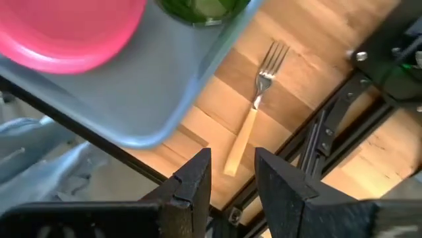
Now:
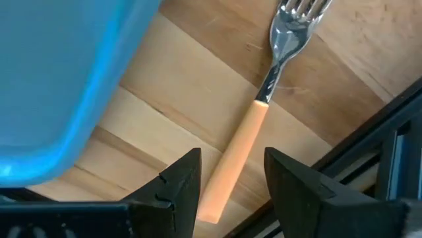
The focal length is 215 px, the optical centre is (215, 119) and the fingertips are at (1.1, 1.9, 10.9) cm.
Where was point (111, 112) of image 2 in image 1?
[186, 116]
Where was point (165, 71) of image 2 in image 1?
[212, 96]
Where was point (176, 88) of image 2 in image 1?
[216, 104]
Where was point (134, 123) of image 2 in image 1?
[196, 121]
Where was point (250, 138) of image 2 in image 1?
[249, 127]
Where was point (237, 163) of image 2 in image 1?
[243, 142]
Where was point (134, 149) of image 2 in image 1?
[194, 135]
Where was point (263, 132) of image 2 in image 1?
[256, 125]
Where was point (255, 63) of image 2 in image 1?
[251, 93]
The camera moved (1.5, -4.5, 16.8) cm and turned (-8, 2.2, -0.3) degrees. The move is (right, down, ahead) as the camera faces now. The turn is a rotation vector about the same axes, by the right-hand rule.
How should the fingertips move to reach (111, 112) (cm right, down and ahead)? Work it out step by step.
In image 1: (186, 116)
Lens distortion: small
Corrected for the turn = (186, 116) rotated by (8, -2.2, 0.3) degrees = (177, 85)
Disparity in x = 177 − 111 = 66 px
Pixels from centre = 177 − 215 = -38 px
Depth = (focal length × move right − pixels from centre × move ahead) / disparity = (215 × 1.5 − (-38) × 16.8) / 66 = (322.5 − (-638.4)) / 66 = 960.9 / 66 = 14.6 cm
Right of the camera = (x − centre x) × depth / focal length = (111 − 215) × 14.6 / 215 = -7.1 cm
Down from the camera = (y − centre y) × depth / focal length = (112 − 119) × 14.6 / 215 = -0.5 cm
From the fingertips = (right, down, depth) − fingertips = (-7.1, -0.5, 14.6) − (1.1, 1.9, 10.9) = (-8.2, -2.4, 3.7) cm
Between the fingers? no
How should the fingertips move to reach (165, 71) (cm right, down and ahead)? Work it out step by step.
In image 1: (212, 96)
Lens distortion: small
Corrected for the turn = (212, 96) rotated by (8, -2.2, 0.3) degrees = (204, 65)
Disparity in x = 204 − 165 = 39 px
Pixels from centre = 204 − 215 = -11 px
Depth = (focal length × move right − pixels from centre × move ahead) / disparity = (215 × 1.5 − (-11) × 16.8) / 39 = (322.5 − (-184.8)) / 39 = 507.3 / 39 = 13.0 cm
Right of the camera = (x − centre x) × depth / focal length = (165 − 215) × 13.0 / 215 = -3.0 cm
Down from the camera = (y − centre y) × depth / focal length = (71 − 119) × 13.0 / 215 = -2.9 cm
From the fingertips = (right, down, depth) − fingertips = (-3.0, -2.9, 13.0) − (1.1, 1.9, 10.9) = (-4.1, -4.8, 2.1) cm
Between the fingers? no
